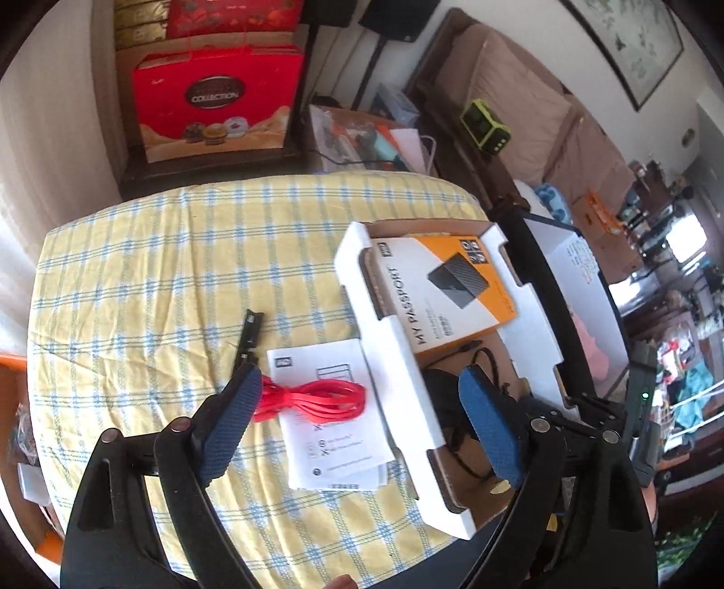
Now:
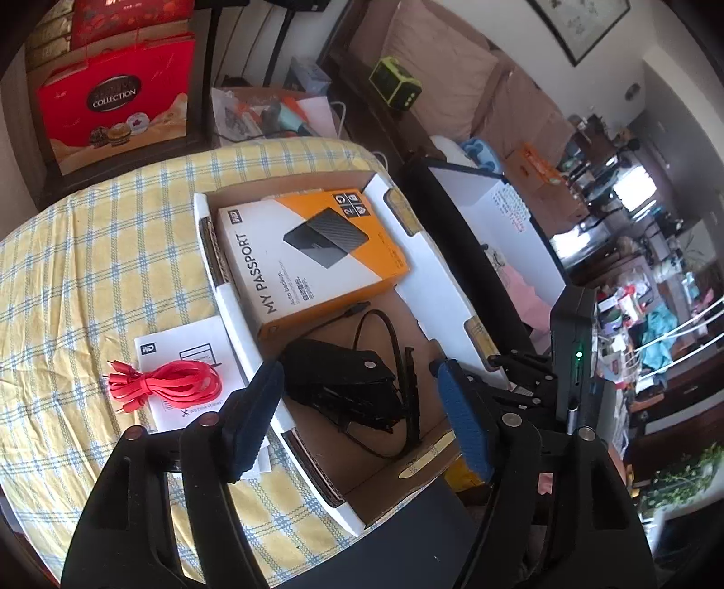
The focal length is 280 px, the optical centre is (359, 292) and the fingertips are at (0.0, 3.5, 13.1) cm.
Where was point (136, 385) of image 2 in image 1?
[278, 398]
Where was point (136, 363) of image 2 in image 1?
[269, 374]
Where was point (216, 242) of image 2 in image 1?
[374, 272]
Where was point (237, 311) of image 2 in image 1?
[405, 342]
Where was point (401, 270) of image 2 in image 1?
[511, 316]
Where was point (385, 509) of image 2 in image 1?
[487, 518]
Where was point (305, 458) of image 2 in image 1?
[438, 472]
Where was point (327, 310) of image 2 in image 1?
[454, 345]
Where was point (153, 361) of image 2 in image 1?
[289, 375]
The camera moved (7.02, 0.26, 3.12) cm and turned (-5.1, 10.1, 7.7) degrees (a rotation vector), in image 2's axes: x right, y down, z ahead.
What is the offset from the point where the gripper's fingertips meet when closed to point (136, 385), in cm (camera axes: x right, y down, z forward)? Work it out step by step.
Same point in image 1: (278, 398)
Lens distortion: too large to triangulate
Depth ≈ 12.9 cm
Right of the camera ≈ -14.3 cm
Down from the camera ≈ 6.0 cm
Offset = (right, down, depth) − fingertips = (-14.3, 6.0, 12.9) − (0.0, 3.5, 13.1) = (-14.3, 2.5, -0.2) cm
Is that point where the fingertips would close? no
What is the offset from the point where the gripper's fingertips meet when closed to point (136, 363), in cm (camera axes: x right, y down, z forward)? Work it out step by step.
Same point in image 1: (269, 374)
Lens distortion: too large to triangulate
Depth ≈ 15.5 cm
Right of the camera ≈ -16.7 cm
Down from the camera ≈ 5.3 cm
Offset = (right, down, depth) − fingertips = (-16.7, 5.3, 15.5) − (0.0, 3.5, 13.1) = (-16.7, 1.8, 2.4) cm
Is that point where the fingertips would close? no
